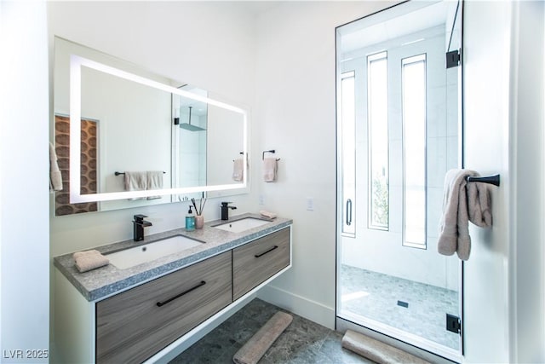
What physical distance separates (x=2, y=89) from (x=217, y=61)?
165cm

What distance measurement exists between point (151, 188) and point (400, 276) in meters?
3.01

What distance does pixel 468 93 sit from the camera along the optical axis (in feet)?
3.88

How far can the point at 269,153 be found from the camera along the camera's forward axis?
91.8 inches

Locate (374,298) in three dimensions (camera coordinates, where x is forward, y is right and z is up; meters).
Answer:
(2.36, 1.11, -1.27)

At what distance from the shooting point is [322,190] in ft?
6.58

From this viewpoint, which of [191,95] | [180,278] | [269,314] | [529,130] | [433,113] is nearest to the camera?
[529,130]

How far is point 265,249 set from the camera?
1768 millimetres

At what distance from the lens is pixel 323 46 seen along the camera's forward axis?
77.7 inches

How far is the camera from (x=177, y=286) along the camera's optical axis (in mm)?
1121

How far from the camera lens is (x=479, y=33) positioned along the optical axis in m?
0.93

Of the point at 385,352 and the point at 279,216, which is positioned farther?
the point at 279,216

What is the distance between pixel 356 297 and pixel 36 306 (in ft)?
8.28

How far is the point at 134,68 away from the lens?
1431 mm

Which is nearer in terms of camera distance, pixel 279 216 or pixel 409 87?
pixel 279 216

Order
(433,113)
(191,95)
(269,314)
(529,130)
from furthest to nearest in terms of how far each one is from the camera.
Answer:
(433,113) → (269,314) → (191,95) → (529,130)

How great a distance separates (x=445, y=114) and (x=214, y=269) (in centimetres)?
293

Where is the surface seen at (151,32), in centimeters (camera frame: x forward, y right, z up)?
(152, -85, 104)

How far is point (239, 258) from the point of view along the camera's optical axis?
4.93 ft

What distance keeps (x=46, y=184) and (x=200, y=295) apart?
2.88 ft

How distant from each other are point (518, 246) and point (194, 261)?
127 centimetres

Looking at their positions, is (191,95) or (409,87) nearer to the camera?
(191,95)

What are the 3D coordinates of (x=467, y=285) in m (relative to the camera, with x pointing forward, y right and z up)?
(1.29, 1.16, -0.61)
